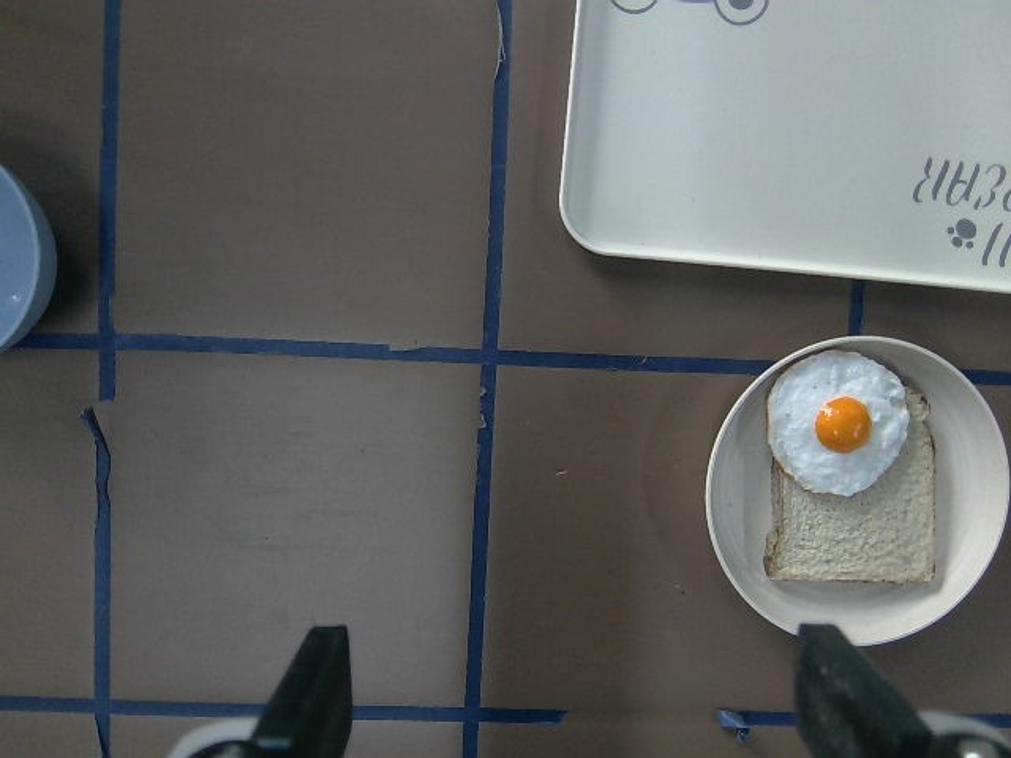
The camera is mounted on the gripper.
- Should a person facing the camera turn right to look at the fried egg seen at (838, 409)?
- no
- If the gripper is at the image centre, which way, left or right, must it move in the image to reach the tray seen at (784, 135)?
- right
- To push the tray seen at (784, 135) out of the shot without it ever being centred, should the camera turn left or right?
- left
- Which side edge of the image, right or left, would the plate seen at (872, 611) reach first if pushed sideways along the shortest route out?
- right
